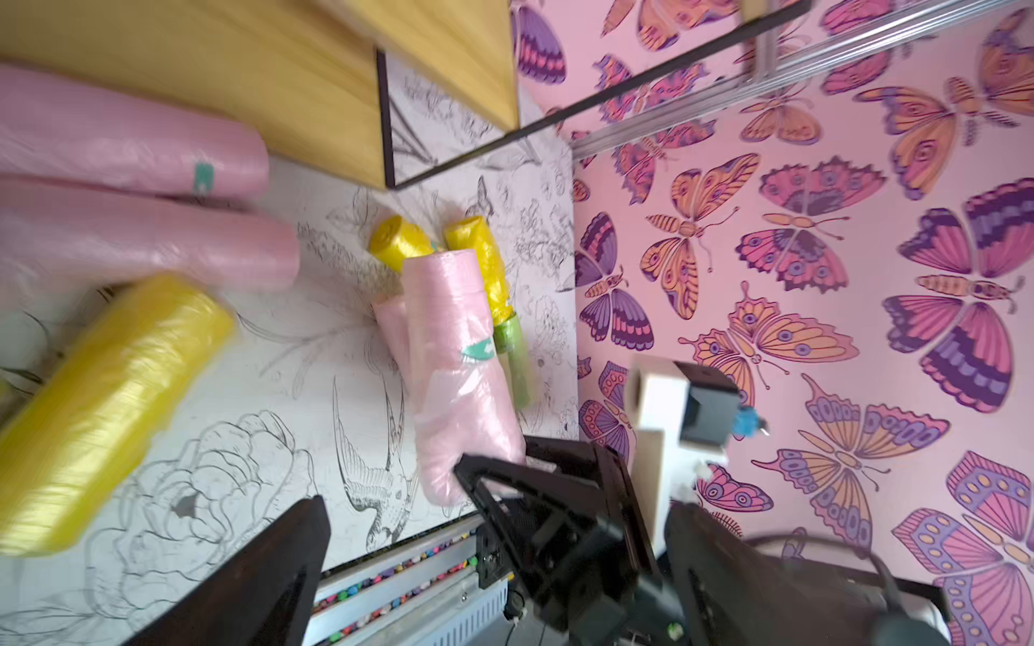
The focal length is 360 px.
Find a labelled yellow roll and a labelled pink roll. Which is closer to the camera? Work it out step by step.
Labelled yellow roll: pixel (468, 234), depth ≈ 46.1 cm
Labelled pink roll: pixel (77, 236), depth ≈ 18.3 cm
Comparison: 18.3 < 46.1
Closer to the camera: labelled pink roll
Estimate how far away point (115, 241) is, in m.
0.194
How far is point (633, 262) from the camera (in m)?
0.836
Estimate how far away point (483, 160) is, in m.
0.585
